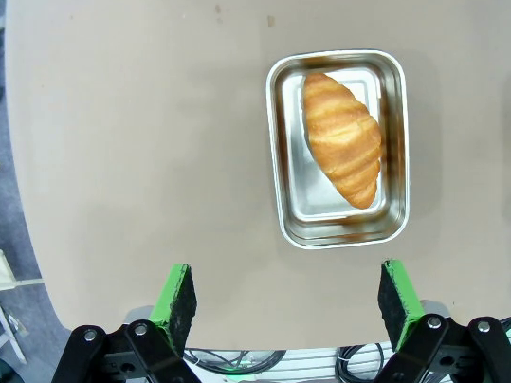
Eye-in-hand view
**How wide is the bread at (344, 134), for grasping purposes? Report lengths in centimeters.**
Around 6.9 centimeters.

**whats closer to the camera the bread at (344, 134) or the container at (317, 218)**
The bread.

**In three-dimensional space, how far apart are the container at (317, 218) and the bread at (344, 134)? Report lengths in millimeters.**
Around 113 millimeters.

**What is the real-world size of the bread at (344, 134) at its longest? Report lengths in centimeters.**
Around 12.2 centimeters.

